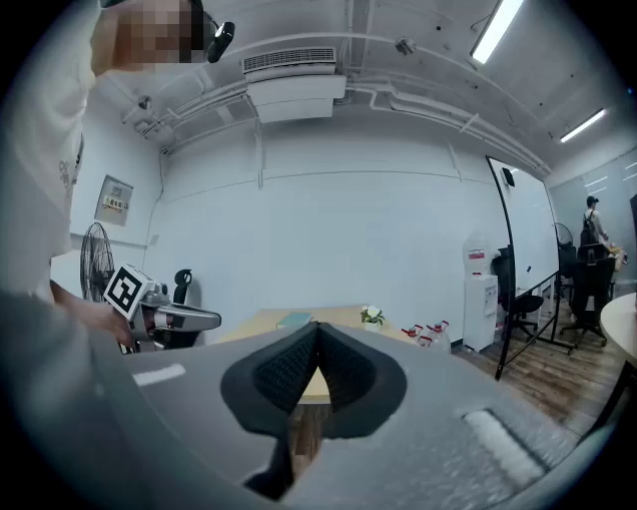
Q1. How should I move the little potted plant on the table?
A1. Hold it gently by its pot and keep it upright so the flowers and leaves aren't damaged.

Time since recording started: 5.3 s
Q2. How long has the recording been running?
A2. The recording has been running for 5.3 seconds.

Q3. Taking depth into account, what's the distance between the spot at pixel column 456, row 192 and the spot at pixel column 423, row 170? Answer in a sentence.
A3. They're about 0.53 m apart.

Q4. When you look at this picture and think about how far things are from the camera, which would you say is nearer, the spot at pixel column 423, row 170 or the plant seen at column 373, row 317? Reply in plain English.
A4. The plant seen at column 373, row 317, by the look of it.

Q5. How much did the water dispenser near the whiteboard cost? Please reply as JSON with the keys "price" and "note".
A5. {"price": null, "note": "The price can't be told from the photo."}

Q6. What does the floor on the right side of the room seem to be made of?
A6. Wood or wood-look planks.

